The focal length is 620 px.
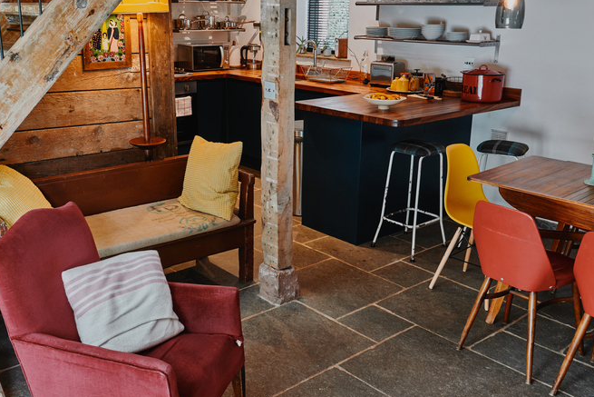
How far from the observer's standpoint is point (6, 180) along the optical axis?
3.44m

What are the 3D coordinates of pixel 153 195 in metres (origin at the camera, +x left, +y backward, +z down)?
(1.00, -4.29, -0.02)

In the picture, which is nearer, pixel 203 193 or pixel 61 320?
pixel 61 320

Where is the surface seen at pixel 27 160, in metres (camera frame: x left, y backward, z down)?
(1.82, -4.12, -0.26)

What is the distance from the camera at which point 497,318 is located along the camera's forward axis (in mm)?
3814

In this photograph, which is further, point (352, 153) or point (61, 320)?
point (352, 153)

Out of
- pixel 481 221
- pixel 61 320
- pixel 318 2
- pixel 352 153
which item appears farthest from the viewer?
pixel 318 2

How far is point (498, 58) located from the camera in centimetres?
552

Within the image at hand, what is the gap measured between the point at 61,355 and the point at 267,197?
6.16 ft

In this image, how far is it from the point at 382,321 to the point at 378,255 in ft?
3.50

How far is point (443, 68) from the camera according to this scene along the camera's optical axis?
595 cm

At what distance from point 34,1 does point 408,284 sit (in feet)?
10.2

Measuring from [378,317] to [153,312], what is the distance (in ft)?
5.35

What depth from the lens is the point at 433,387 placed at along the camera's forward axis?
3.07 m

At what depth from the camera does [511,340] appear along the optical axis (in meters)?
3.57

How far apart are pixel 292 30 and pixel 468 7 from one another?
8.83 ft

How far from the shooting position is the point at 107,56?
14.1ft

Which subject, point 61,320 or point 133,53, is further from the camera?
point 133,53

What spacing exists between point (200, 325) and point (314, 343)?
3.08ft

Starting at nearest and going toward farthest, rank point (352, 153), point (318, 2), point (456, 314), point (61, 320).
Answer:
point (61, 320)
point (456, 314)
point (352, 153)
point (318, 2)

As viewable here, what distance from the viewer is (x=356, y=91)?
5.97 meters

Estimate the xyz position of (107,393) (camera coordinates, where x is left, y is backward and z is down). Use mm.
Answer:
(677, -2196, 696)

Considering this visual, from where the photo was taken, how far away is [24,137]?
4064 millimetres
